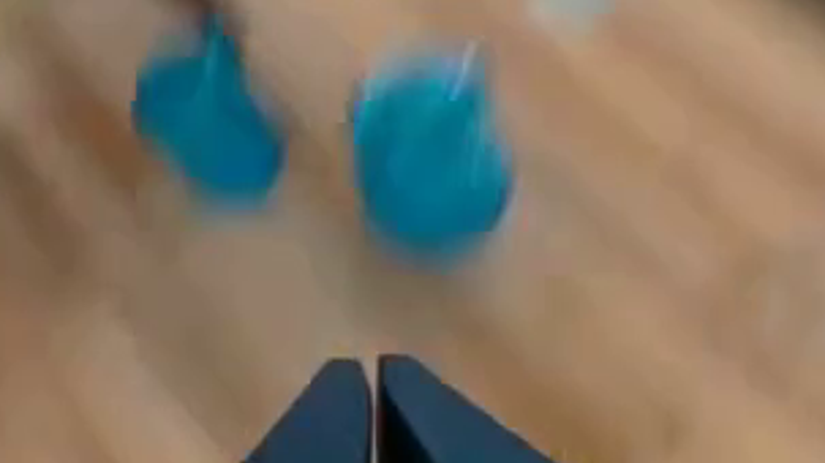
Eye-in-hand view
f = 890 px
Input: Test: the blue vase near (202, 121) width greater than 2 cm?
Output: Yes.
Input: Report the depth value at the blue vase near (202, 121).
Output: About 44.3 cm.
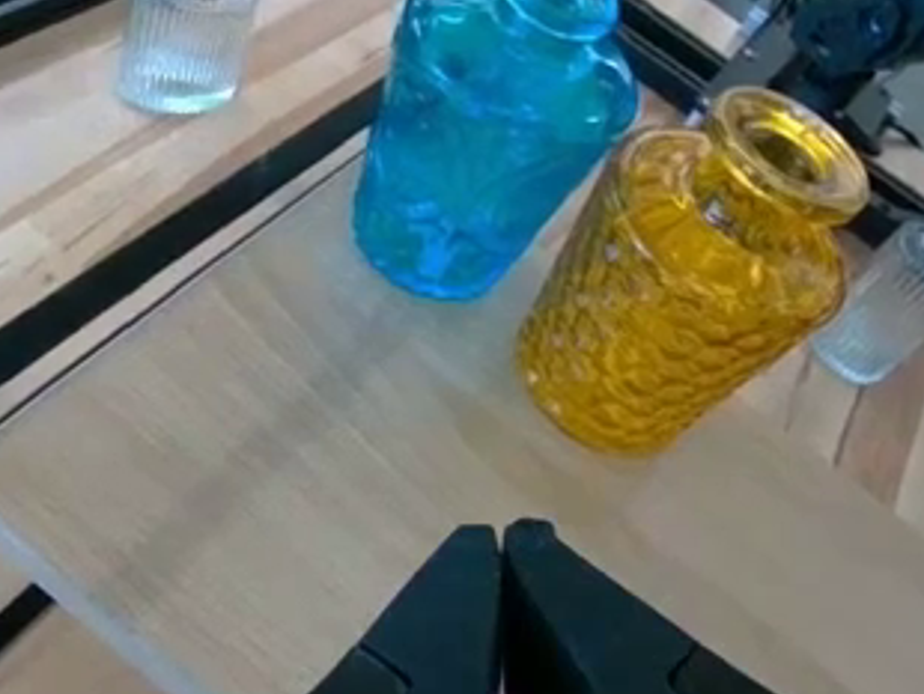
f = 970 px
Input: Test: the yellow vase near (695, 284) width greater than 4.8 cm?
Output: Yes.
Input: Report the depth value at the blue vase near (511, 99).
Output: About 25.3 cm.
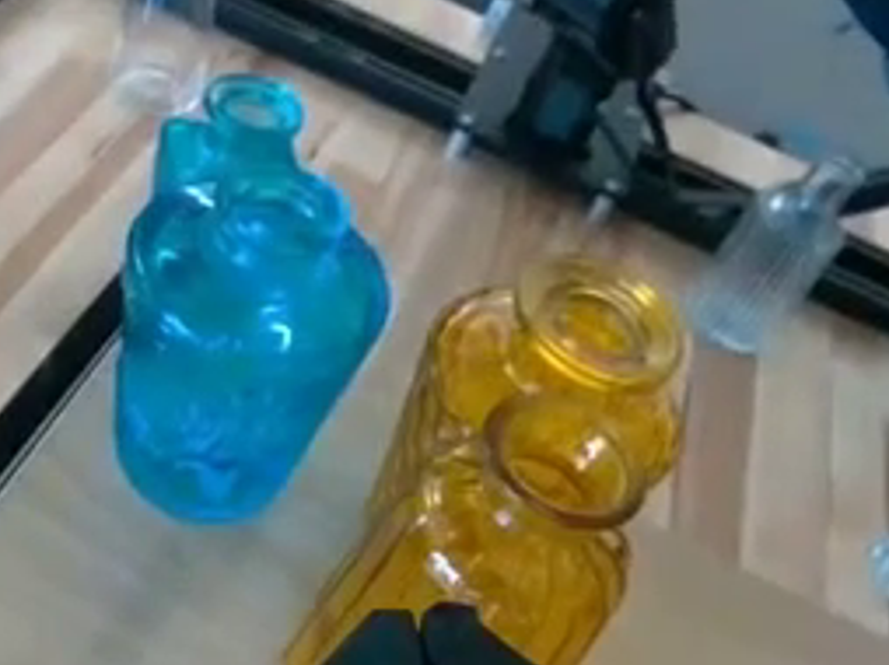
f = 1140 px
Input: Report the depth value at the blue vase near (257, 299).
Output: About 27.8 cm.
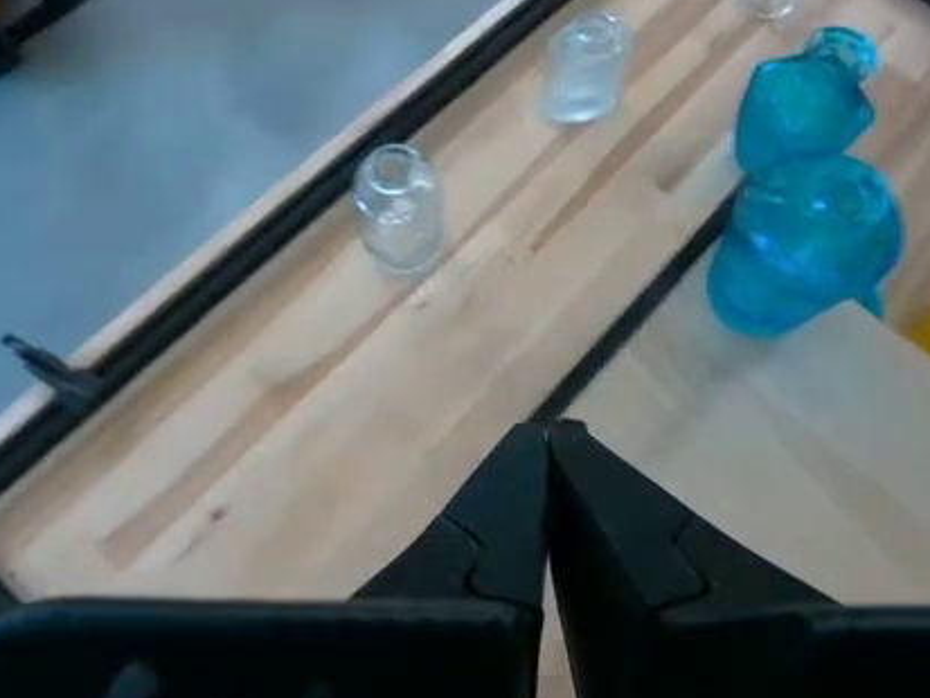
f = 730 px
Input: Report the depth value at the blue vase near (811, 244).
Output: About 30.4 cm.
